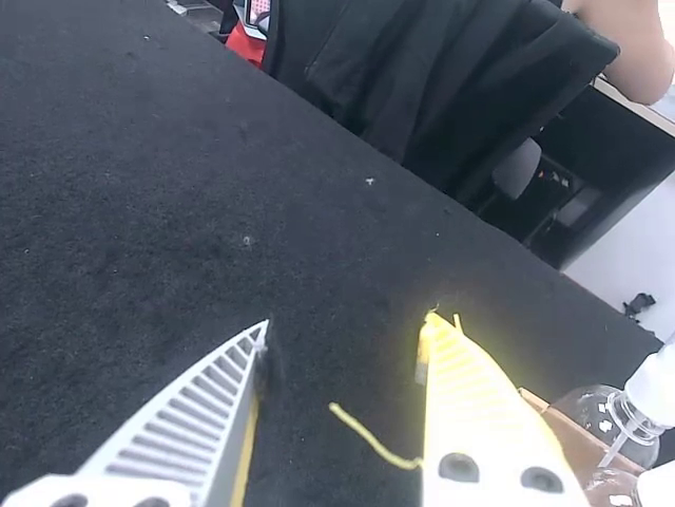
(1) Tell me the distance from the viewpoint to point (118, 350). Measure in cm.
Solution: 23.5
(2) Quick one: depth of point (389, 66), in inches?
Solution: 21.6
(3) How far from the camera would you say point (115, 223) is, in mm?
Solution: 289
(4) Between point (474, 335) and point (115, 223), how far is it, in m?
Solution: 0.252
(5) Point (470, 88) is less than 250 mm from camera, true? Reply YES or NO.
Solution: NO.
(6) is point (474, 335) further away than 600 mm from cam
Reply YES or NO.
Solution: NO.
